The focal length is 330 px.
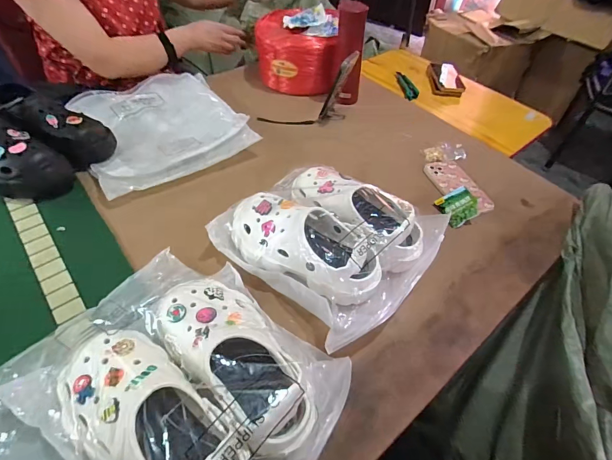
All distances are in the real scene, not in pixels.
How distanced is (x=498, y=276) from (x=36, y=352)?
2.251ft

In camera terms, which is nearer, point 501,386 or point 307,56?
point 501,386

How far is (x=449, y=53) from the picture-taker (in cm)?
162.1

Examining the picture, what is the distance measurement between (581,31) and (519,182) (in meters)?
1.255

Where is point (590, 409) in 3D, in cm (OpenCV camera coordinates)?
(40.9, 25.8, 42.9)

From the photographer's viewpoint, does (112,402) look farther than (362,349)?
No

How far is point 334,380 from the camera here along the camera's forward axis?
423 millimetres

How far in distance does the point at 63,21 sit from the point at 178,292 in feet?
2.603

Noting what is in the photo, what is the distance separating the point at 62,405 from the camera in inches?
14.58

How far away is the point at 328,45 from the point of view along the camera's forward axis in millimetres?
858

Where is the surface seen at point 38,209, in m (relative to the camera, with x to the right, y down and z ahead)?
(-0.469, -0.032, 0.633)

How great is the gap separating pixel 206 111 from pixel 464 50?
1.329 meters

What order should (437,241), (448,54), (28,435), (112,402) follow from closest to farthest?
1. (112,402)
2. (28,435)
3. (437,241)
4. (448,54)

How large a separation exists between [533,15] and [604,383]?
1724mm

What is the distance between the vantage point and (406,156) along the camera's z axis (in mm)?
736

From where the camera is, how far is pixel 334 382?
0.420 m

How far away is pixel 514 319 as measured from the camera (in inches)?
24.62

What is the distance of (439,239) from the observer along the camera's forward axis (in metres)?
0.523

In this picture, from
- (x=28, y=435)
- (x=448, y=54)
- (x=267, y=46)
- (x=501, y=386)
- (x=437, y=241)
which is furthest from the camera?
(x=448, y=54)

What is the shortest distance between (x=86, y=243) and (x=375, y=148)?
1.933 ft

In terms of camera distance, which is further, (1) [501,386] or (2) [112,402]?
(1) [501,386]

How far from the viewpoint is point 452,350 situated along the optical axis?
47.4 centimetres

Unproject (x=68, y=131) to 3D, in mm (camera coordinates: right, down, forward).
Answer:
(-434, -179, 668)
